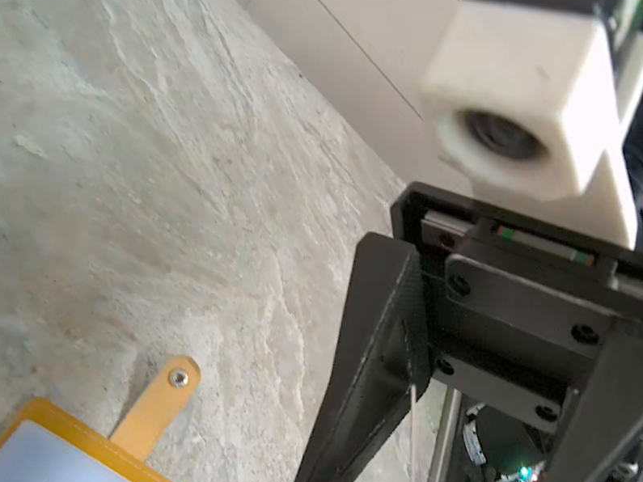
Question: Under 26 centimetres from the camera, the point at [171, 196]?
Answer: no

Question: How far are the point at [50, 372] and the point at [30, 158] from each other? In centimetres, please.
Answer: 13.6

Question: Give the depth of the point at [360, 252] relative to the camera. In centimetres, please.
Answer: 16.8

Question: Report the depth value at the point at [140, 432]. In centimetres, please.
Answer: 31.7

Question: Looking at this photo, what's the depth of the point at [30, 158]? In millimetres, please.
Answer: 378

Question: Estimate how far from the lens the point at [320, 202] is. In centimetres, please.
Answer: 54.2

